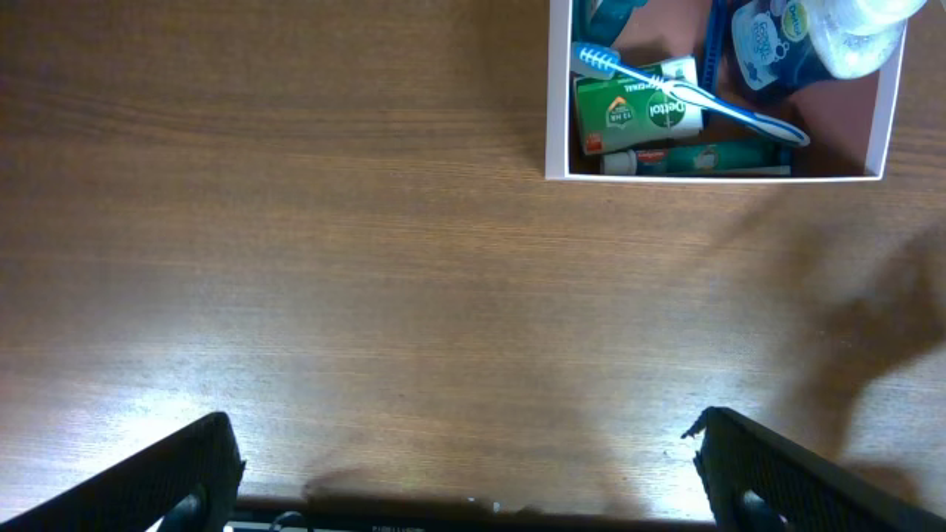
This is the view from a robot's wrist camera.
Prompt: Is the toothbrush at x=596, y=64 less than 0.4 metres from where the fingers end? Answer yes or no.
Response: Yes.

